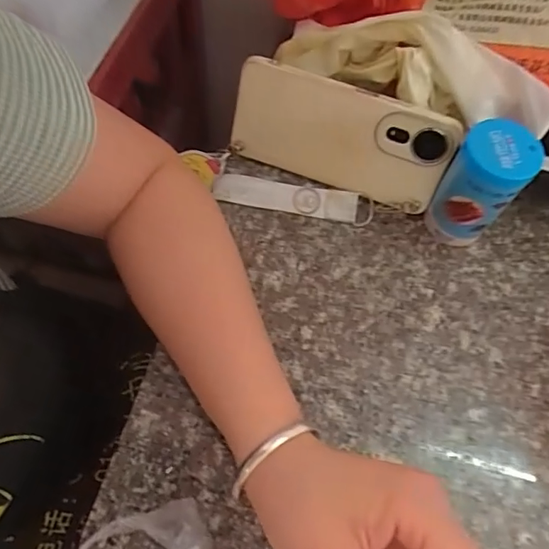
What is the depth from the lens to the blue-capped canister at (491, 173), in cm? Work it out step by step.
Opposite edges: (527, 128), (430, 232)
True span across the view ≈ 10.1 cm
Apparent span = sqrt((527 - 430)^2 + (232 - 128)^2) = 142 px
Focal length ≈ 490 px
Distance from the camera = focal length * true span / apparent span = 490 * 10.1 / 142 = 34.9 cm
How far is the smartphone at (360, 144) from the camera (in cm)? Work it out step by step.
Opposite edges: (236, 101), (444, 170)
True span across the view ≈ 16.5 cm
Apparent span = sqrt((444 - 236)^2 + (170 - 101)^2) = 219 px
Distance from the camera = focal length * true span / apparent span = 490 * 16.5 / 219 = 36.9 cm
